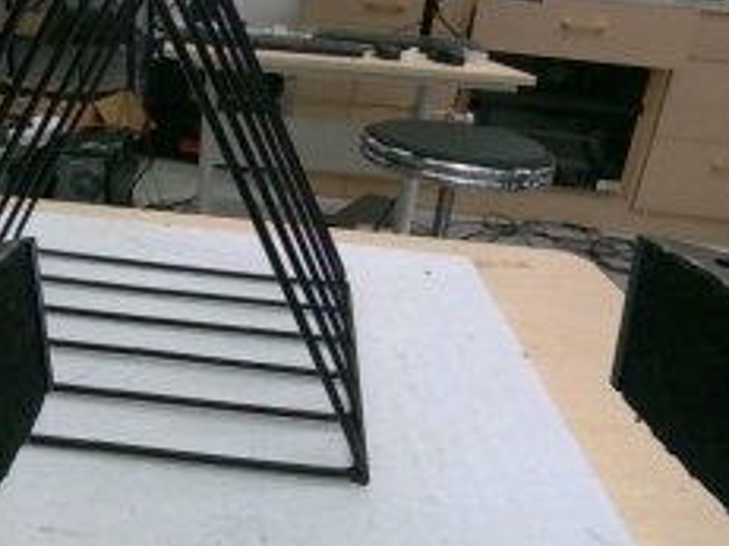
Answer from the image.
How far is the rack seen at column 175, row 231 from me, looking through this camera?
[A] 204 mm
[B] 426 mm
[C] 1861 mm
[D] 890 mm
[B] 426 mm
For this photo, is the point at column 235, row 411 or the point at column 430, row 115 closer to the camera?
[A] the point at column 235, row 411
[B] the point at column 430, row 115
[A] the point at column 235, row 411
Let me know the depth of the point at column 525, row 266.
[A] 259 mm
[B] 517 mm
[B] 517 mm
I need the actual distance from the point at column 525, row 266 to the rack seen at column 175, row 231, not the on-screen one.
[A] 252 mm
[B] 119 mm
[A] 252 mm
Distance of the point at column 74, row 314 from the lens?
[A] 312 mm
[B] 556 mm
[A] 312 mm
